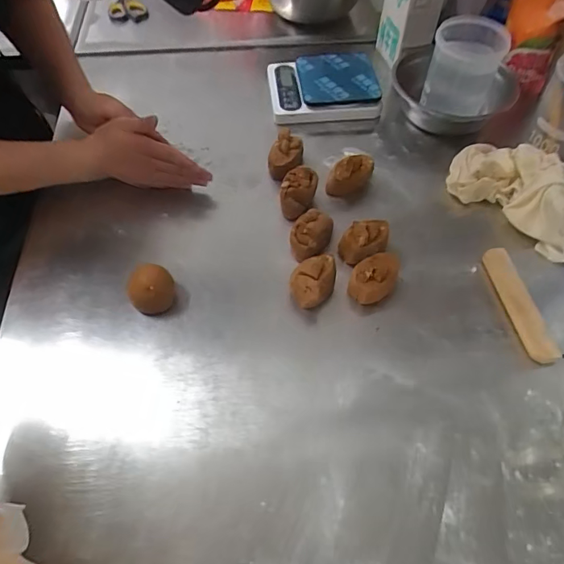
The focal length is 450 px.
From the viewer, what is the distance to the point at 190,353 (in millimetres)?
508

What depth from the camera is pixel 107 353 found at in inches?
20.03

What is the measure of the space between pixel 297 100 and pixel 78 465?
0.59m

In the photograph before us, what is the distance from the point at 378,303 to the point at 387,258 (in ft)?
0.19

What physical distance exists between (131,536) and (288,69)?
0.71 metres

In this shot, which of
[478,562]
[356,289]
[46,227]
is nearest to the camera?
[478,562]

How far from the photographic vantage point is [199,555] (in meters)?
0.40

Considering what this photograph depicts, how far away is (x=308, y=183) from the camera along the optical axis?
0.59 m

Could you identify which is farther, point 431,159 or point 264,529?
point 431,159

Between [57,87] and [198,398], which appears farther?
[57,87]

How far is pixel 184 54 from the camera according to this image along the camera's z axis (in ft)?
2.66

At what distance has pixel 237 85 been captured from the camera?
77.4cm

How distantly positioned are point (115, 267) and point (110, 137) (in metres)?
0.17

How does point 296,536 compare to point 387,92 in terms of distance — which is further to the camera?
point 387,92

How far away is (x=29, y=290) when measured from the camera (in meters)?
0.55

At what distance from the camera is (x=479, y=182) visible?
0.61 meters

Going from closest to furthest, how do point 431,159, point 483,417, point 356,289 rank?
1. point 483,417
2. point 356,289
3. point 431,159

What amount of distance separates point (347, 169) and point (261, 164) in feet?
0.42

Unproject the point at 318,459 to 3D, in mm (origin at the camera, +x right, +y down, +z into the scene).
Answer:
(36, 176, 448)

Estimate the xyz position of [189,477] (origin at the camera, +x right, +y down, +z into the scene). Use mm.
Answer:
(-90, 190, 438)

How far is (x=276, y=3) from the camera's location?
87.2 cm

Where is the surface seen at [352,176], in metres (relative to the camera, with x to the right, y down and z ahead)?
(0.097, -0.145, 0.622)

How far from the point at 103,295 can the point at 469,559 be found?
469 millimetres
